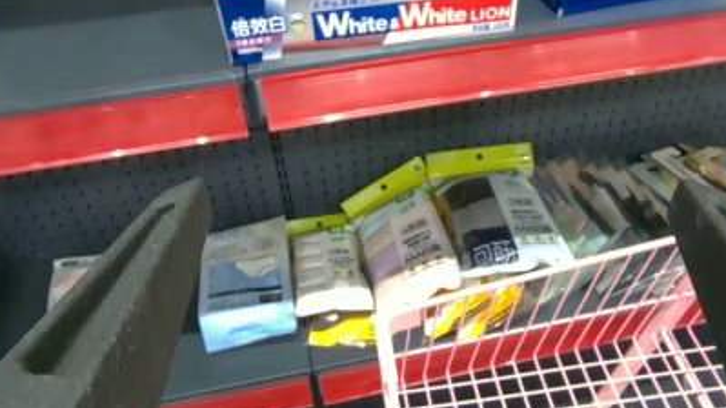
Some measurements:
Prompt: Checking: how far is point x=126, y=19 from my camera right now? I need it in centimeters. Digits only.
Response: 54.8

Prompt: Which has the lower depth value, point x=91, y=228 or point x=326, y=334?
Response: point x=326, y=334

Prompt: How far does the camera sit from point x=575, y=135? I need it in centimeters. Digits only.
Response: 96.0

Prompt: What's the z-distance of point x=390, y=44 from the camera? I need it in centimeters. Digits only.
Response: 46.2

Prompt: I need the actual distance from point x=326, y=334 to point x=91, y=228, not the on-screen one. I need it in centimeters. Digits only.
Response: 39.7

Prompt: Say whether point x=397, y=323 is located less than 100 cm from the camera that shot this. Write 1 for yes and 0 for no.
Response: 1

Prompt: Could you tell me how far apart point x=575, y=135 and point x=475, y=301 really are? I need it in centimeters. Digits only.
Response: 37.4

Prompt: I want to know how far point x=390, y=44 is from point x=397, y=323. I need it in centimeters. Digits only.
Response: 42.1

